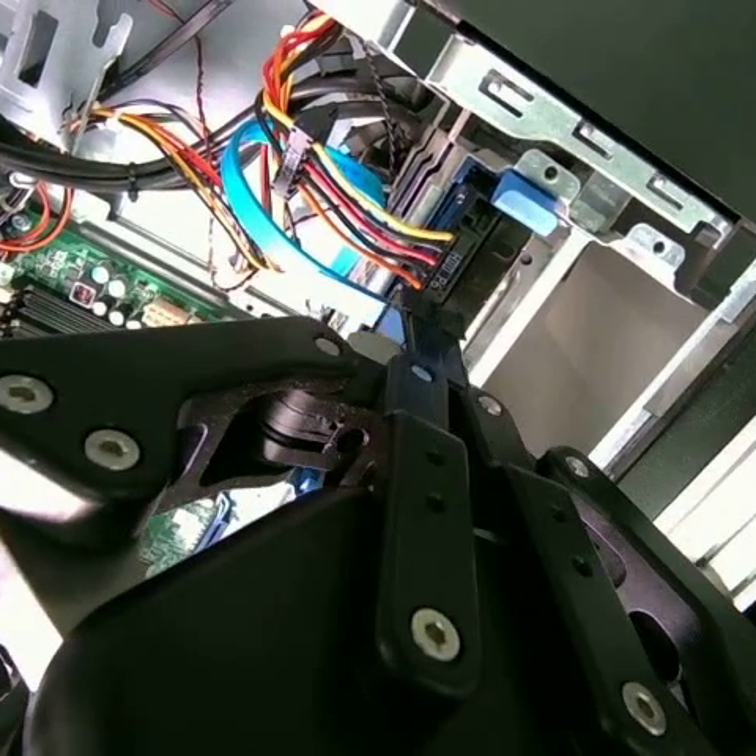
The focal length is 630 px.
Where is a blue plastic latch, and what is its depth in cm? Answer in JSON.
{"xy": [518, 197], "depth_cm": 15.5}
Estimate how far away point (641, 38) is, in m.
0.13
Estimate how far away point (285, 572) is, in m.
0.07
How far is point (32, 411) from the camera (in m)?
0.07
